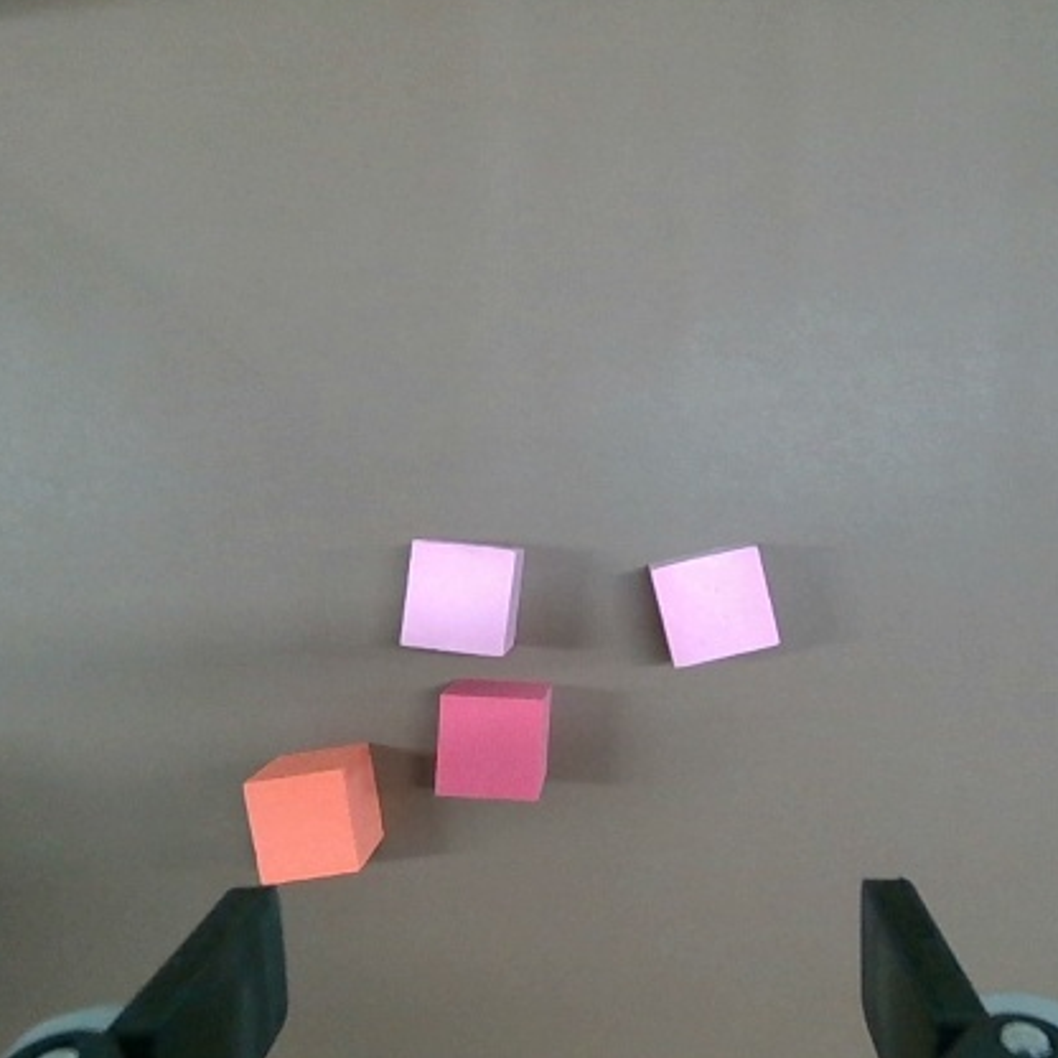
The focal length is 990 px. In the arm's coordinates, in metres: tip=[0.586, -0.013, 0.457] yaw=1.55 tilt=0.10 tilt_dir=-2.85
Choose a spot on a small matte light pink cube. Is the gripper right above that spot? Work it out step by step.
Small matte light pink cube: pixel (715, 604)
Where the gripper would land: (637, 615)
Gap right in the image: about 0.046 m
Gap up in the image: about 0.013 m
Image right, in the arm's axes = (cos(yaw), sin(yaw)) = (cos(1.55), sin(1.55)) = (0.021, 1.000)
Image up, in the arm's axes = (-sin(yaw), cos(yaw)) = (-1.000, 0.021)
Move = gap right * image right + gap up * image up = 0.046 * (0.021, 1.000) + 0.013 * (-1.000, 0.021) = (-0.012, 0.046) m
Target = tip + move = (0.586, -0.013) + (-0.012, 0.046) = (0.574, 0.033) m
Distance to move = sqrt((-0.012)^2 + 0.046^2) = 0.048 m
Lined up (within 0.02 m)? 0.048 >= 0.02, so no
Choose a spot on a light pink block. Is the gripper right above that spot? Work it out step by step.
Light pink block: pixel (461, 609)
Where the gripper would land: (637, 615)
Gap right in the image: about -0.099 m
Gap up in the image: about 0.011 m
Image right, in the arm's axes = (cos(yaw), sin(yaw)) = (cos(1.55), sin(1.55)) = (0.021, 1.000)
Image up, in the arm's axes = (-sin(yaw), cos(yaw)) = (-1.000, 0.021)
Move = gap right * image right + gap up * image up = -0.099 * (0.021, 1.000) + 0.011 * (-1.000, 0.021) = (-0.013, -0.099) m
Target = tip + move = (0.586, -0.013) + (-0.013, -0.099) = (0.573, -0.112) m
Distance to move = sqrt((-0.013)^2 + (-0.099)^2) = 0.100 m
Lined up (within 0.02 m)? 0.100 >= 0.02, so no
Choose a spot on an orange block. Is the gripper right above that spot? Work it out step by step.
Orange block: pixel (314, 799)
Where the gripper would land: (637, 615)
Gap right in the image: about -0.186 m
Gap up in the image: about -0.098 m
Image right, in the arm's axes = (cos(yaw), sin(yaw)) = (cos(1.55), sin(1.55)) = (0.021, 1.000)
Image up, in the arm's axes = (-sin(yaw), cos(yaw)) = (-1.000, 0.021)
Move = gap right * image right + gap up * image up = -0.186 * (0.021, 1.000) + (-0.098) * (-1.000, 0.021) = (0.094, -0.188) m
Target = tip + move = (0.586, -0.013) + (0.094, -0.188) = (0.680, -0.201) m
Distance to move = sqrt(0.094^2 + (-0.188)^2) = 0.210 m
Lined up (within 0.02 m)? 0.210 >= 0.02, so no
